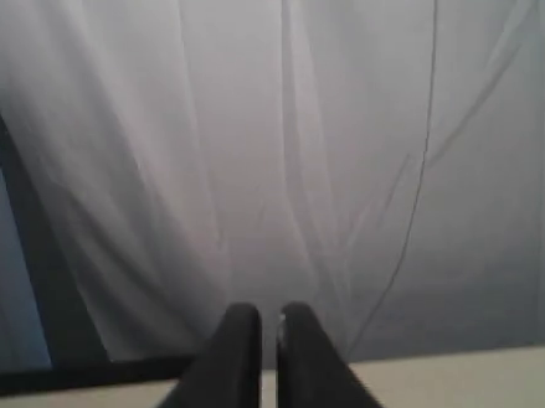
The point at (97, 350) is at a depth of 1007 millimetres.
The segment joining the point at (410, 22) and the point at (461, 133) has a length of 152 millimetres.
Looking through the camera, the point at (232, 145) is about 763 millimetres away.
